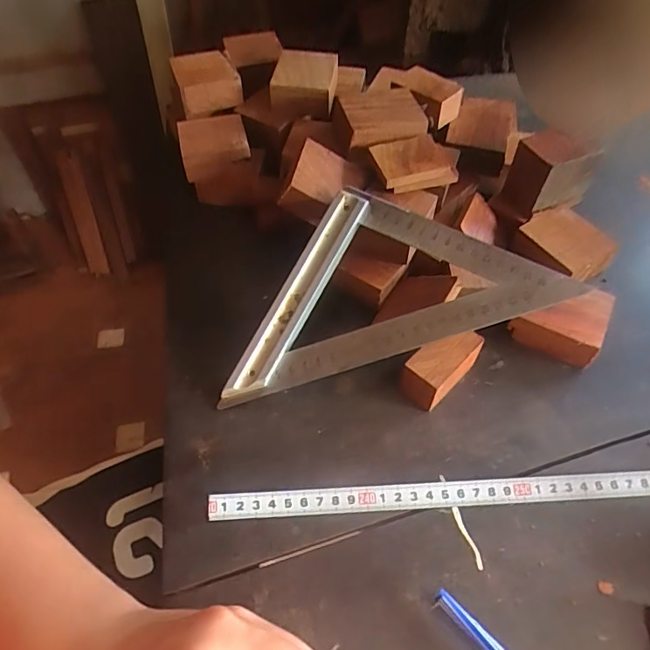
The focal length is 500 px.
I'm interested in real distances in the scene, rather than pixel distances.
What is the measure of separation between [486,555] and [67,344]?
139.8 centimetres

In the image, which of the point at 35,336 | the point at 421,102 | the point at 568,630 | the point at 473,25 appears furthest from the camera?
the point at 35,336

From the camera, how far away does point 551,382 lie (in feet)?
1.214

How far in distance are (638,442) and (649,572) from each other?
3.30 inches

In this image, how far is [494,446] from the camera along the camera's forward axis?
0.341 meters

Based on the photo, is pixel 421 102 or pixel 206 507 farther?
pixel 421 102

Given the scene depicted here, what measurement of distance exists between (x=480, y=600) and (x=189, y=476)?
0.632 ft

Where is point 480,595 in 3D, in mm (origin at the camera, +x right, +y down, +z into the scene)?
(89, 155, 290)

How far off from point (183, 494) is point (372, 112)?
13.01 inches

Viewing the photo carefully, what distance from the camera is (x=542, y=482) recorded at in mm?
326

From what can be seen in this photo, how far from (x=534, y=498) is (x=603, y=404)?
9.0 cm

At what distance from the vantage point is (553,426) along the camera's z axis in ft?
1.147

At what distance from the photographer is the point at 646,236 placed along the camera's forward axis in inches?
17.92

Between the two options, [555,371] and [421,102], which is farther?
[421,102]

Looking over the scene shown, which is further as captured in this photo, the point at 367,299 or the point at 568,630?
the point at 367,299

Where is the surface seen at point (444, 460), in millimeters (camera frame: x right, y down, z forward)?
(79, 90, 336)

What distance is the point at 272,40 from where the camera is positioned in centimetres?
51.1

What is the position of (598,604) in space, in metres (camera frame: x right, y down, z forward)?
(0.155, 0.158, 0.287)

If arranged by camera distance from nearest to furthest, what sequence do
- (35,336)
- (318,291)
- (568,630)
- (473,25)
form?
(568,630) → (318,291) → (473,25) → (35,336)

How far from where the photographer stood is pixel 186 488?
1.077 feet

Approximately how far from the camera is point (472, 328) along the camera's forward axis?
34.8cm

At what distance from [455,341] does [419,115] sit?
19.7cm

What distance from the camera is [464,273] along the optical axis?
378mm
